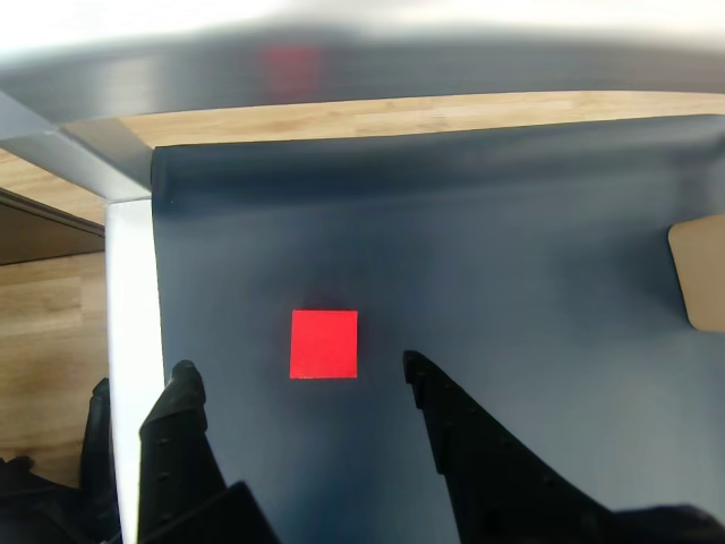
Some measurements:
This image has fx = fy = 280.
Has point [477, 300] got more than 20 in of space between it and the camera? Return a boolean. False
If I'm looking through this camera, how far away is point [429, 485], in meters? 0.152 m.
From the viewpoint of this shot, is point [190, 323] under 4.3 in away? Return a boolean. False
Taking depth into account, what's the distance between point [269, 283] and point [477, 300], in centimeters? 12.2 cm.
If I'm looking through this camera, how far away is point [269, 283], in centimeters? 16.2 cm.
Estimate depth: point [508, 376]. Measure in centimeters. 16.0 cm.
